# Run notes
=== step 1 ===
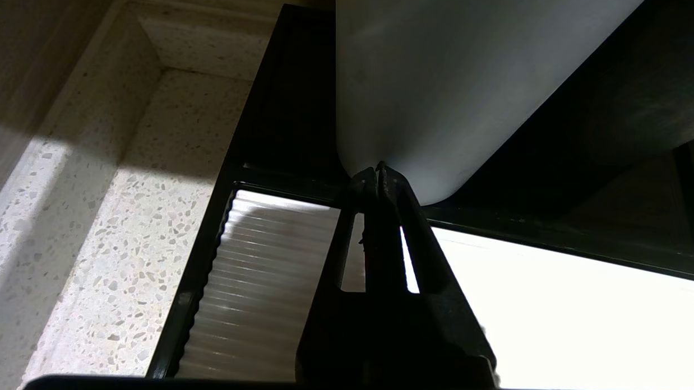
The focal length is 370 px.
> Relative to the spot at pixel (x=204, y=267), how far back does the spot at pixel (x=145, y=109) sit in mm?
89 mm.
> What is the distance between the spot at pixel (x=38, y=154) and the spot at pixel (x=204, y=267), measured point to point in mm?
104 mm.
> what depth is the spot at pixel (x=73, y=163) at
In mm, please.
178 mm.
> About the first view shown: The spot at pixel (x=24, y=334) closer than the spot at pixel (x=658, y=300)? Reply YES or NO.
NO.
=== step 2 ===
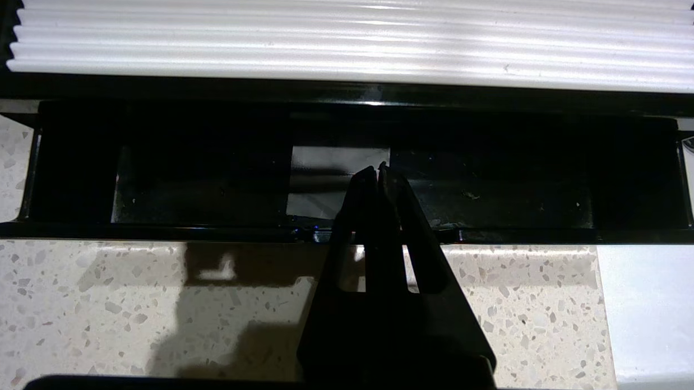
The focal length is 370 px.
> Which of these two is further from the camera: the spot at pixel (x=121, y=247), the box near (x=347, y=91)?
The spot at pixel (x=121, y=247).
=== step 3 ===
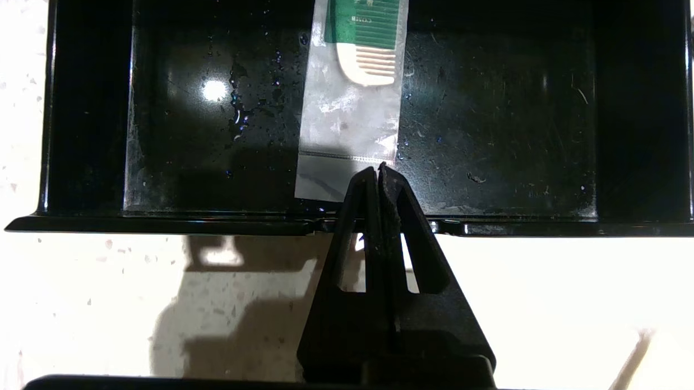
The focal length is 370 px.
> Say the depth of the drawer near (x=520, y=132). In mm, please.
176 mm.
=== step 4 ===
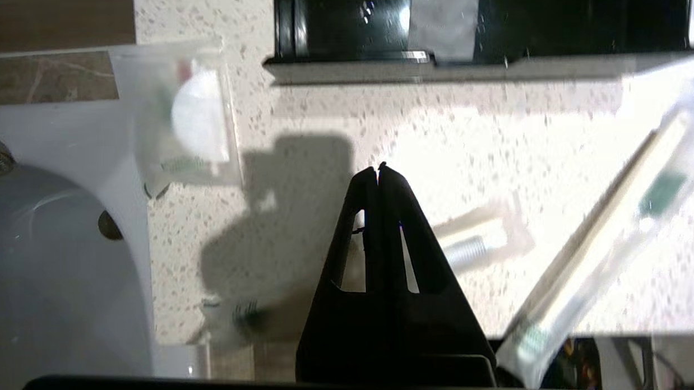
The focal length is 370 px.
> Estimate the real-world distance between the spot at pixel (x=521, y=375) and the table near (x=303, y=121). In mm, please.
211 mm.
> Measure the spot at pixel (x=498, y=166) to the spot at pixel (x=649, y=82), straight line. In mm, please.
107 mm.
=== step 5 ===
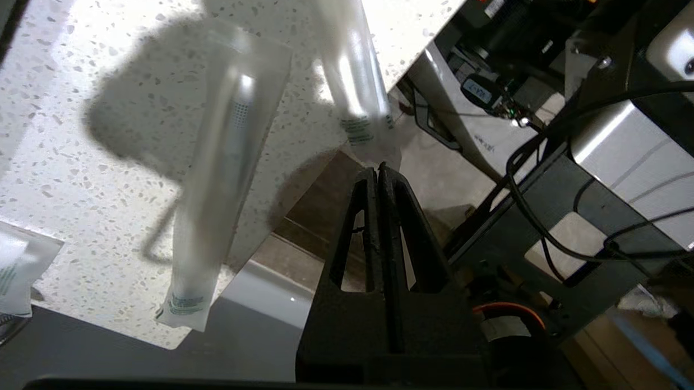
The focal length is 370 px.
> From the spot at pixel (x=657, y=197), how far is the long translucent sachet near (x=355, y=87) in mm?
245 mm.
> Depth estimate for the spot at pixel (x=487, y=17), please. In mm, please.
746 mm.
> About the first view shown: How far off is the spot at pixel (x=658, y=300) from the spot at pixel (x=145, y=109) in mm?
281 mm.
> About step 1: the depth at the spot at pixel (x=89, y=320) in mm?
180 mm.
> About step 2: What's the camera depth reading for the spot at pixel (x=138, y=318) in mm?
143 mm.
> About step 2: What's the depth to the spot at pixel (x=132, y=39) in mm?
95 mm.
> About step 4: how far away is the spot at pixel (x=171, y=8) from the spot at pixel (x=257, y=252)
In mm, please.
171 mm.
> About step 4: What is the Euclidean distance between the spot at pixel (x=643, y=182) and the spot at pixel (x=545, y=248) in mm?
75 mm.
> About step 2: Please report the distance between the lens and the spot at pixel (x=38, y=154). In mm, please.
103 mm.
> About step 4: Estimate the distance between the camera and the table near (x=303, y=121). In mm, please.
239 mm.
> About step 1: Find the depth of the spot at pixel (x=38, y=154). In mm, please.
169 mm.
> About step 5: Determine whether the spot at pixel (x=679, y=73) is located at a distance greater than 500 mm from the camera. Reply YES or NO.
NO.
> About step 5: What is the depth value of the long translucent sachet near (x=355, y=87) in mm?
202 mm.
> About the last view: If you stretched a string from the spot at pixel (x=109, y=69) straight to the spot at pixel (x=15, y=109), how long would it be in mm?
56 mm.
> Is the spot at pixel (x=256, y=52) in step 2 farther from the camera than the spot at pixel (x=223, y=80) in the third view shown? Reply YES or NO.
NO.
